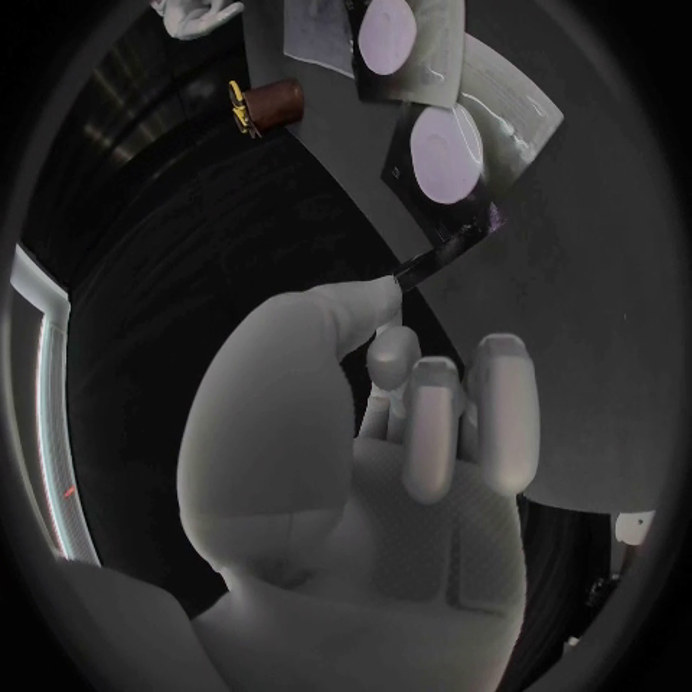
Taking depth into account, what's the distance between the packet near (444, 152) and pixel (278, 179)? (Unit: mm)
Approximately 891 millimeters

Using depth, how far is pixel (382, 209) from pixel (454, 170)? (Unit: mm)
Approximately 139 millimeters

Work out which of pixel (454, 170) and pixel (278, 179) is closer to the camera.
Pixel (454, 170)

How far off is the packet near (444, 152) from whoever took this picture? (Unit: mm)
Approximately 137 millimeters

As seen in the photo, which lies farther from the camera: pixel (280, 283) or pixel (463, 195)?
Pixel (280, 283)

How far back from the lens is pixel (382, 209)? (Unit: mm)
Approximately 266 millimeters

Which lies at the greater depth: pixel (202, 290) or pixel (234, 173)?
Pixel (234, 173)

